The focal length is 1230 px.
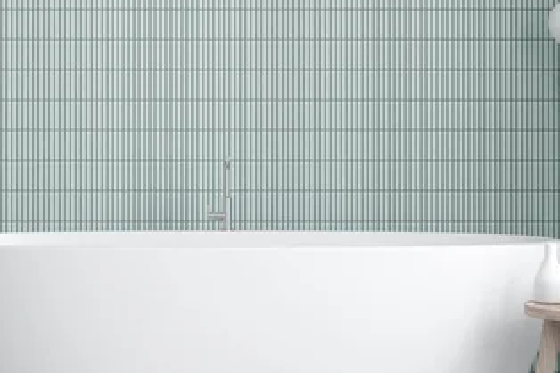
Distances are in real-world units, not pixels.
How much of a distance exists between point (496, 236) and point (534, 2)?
3.24ft

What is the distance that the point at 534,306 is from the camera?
2942 millimetres

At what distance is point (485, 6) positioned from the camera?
169 inches

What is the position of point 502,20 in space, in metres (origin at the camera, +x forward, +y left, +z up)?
(4.29, -0.76, 0.57)

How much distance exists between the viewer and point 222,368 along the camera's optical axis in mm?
2916

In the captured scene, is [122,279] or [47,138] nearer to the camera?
[122,279]

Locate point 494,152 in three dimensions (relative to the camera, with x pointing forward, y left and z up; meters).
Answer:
(4.27, -0.74, 0.12)

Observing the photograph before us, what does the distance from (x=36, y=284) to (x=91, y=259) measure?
0.16 meters

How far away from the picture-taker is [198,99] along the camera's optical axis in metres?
4.23

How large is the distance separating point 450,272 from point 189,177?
4.72 feet

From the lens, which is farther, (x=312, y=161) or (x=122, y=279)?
(x=312, y=161)

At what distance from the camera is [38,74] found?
4.21m

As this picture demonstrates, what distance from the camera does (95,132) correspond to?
4212 millimetres

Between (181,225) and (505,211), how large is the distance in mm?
1119

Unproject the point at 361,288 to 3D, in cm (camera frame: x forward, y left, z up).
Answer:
(293, -19, -24)

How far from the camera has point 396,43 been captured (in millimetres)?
4270

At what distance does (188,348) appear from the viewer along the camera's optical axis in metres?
2.91

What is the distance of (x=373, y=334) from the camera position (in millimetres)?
2952

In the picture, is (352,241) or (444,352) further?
(352,241)

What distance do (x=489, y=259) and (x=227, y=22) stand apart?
5.13ft

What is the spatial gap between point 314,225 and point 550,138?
2.84 feet
